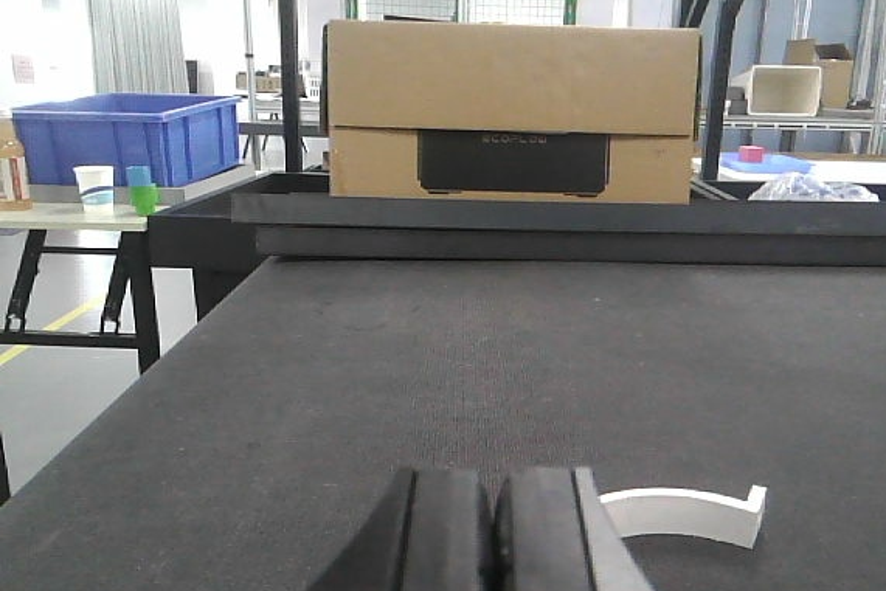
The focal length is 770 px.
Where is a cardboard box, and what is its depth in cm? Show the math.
Pixel: (512, 110)
Edge pixels: (326, 107), (695, 118)
Apparent span = sqrt((695 - 326)^2 + (118 - 107)^2) = 369 px
True span ≈ 45.7 cm
Distance from the camera = focal length * true span / apparent span = 770 * 45.7 / 369 = 95.4 cm
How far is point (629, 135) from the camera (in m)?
0.952
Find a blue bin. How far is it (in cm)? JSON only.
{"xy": [117, 132], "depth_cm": 143.3}
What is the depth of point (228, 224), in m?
1.296
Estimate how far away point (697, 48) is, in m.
0.951
